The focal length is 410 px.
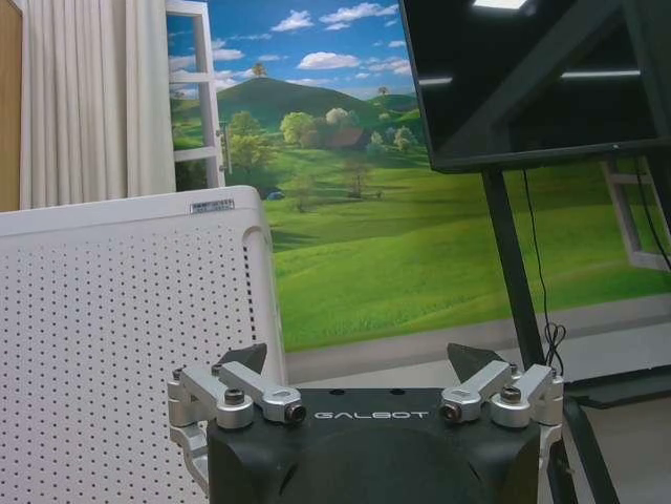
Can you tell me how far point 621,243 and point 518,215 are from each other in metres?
0.33

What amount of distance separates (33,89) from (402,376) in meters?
1.25

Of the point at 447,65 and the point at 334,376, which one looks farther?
the point at 334,376

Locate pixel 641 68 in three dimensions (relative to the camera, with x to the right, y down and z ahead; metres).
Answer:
(0.798, -0.495, 1.072)

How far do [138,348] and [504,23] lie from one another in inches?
44.62

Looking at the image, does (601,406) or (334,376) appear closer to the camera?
(601,406)

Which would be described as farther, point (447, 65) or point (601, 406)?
point (447, 65)

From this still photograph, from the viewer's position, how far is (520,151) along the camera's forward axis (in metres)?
1.00

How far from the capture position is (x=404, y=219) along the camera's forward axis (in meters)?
1.22

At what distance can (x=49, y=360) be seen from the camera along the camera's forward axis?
1.977 feet

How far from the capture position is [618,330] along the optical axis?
1187 millimetres

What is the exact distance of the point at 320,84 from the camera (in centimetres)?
130.0

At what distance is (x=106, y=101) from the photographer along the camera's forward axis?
3.598 feet

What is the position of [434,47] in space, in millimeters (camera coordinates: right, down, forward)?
(246, -527, 1028)

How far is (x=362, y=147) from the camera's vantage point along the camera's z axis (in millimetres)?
1263

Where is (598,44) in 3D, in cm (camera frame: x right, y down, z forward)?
(68.7, -56.0, 107.4)

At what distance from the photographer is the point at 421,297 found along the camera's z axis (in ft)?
3.87

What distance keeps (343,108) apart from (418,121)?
0.24 meters

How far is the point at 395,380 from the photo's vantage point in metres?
1.14

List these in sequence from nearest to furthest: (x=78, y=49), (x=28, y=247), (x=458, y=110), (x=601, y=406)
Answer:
(x=28, y=247) < (x=601, y=406) < (x=458, y=110) < (x=78, y=49)

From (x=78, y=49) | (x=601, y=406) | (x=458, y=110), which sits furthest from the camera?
(x=78, y=49)

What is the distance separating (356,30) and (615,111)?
0.80m

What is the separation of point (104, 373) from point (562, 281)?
1178mm
